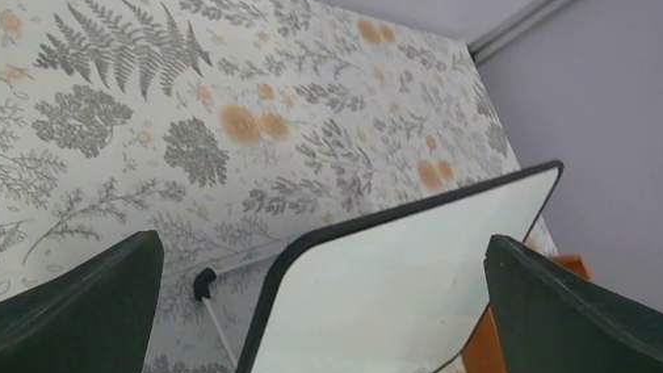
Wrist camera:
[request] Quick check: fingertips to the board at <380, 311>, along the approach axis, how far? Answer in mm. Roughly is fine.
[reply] 67
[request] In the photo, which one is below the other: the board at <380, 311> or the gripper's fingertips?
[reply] the board at <380, 311>
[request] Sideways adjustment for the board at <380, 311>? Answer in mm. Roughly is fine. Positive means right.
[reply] 28
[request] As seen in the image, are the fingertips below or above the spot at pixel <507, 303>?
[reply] above
